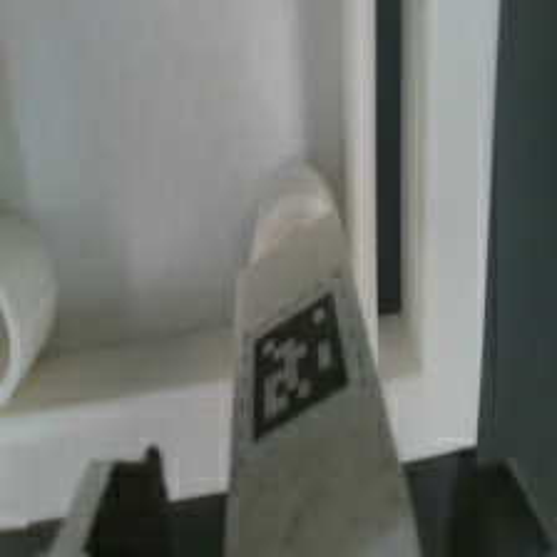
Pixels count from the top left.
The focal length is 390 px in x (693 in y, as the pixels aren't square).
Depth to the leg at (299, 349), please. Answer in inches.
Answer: 3.6 inches
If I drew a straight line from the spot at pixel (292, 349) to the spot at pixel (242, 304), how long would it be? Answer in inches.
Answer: 0.9 inches
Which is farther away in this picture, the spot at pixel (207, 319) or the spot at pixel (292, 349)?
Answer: The spot at pixel (207, 319)
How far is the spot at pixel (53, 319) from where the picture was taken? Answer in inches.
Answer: 6.3 inches
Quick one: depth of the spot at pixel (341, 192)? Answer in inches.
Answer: 6.0 inches
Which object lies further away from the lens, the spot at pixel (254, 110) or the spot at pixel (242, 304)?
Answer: The spot at pixel (254, 110)
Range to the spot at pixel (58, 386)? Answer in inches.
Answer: 6.0 inches
